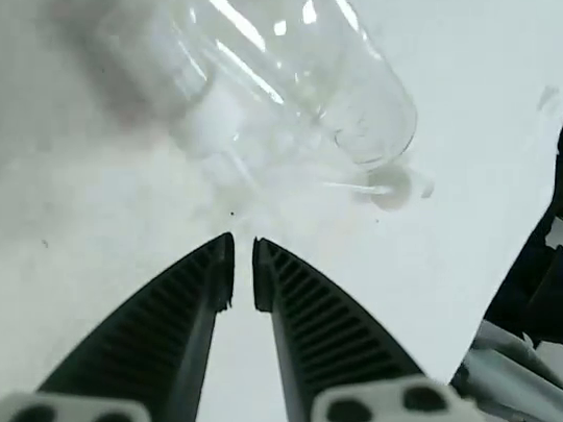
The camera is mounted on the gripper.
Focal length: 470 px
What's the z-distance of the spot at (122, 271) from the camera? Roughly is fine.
16 centimeters
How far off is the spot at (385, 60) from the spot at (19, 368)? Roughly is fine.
19 centimeters
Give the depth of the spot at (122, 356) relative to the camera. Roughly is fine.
9 centimeters
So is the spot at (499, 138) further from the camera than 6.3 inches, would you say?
yes
